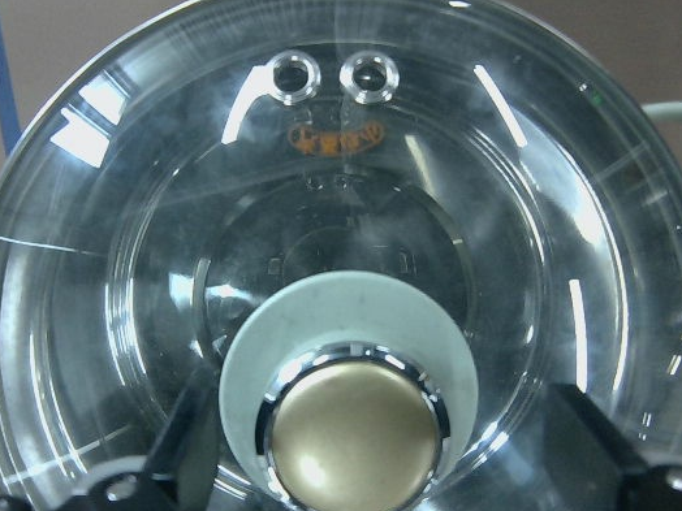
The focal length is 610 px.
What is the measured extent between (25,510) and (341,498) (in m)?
0.066

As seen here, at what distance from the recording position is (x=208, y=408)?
13.7 centimetres

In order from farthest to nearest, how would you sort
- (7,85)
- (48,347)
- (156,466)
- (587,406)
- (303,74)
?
(7,85), (48,347), (303,74), (587,406), (156,466)

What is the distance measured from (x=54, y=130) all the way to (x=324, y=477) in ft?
0.404

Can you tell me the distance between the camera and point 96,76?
0.562 ft

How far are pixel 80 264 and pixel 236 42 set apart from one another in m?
0.083

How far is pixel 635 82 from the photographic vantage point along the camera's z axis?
317mm

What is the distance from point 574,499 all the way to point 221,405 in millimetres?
88

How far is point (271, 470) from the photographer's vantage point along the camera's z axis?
0.446 feet

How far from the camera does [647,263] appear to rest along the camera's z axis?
0.190 meters

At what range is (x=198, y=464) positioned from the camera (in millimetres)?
127

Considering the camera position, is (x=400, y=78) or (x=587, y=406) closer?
(x=587, y=406)

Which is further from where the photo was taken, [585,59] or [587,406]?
[585,59]

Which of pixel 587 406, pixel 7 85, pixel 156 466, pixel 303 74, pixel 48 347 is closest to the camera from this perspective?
pixel 156 466

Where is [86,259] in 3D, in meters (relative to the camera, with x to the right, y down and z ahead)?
(-0.079, 0.001, 0.188)

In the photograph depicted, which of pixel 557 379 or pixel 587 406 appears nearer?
pixel 587 406

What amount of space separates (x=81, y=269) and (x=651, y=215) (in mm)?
176

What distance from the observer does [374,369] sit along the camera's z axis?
13.4 cm

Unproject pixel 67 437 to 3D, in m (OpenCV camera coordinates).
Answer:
(-0.088, 0.059, 0.194)

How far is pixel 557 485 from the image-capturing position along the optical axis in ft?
0.457

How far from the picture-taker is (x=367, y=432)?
0.442 feet

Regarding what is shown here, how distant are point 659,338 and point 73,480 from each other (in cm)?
19.5

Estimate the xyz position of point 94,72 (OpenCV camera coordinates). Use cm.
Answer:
(-6.9, -5.1, 17.1)
